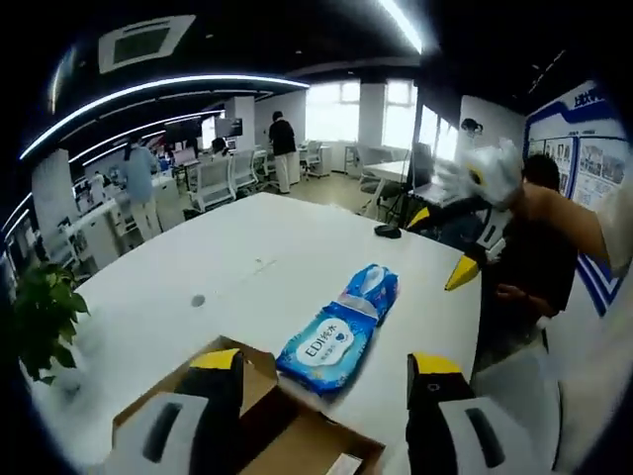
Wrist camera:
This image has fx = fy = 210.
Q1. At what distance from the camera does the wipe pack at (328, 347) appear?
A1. 31.9 centimetres

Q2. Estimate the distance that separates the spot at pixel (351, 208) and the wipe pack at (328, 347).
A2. 283.2 centimetres

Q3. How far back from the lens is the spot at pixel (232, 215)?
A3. 87.3 centimetres

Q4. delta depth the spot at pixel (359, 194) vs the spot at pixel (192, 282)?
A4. 302.8 centimetres

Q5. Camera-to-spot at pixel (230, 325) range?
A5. 39.2 centimetres

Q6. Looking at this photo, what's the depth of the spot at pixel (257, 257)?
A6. 59.9 centimetres

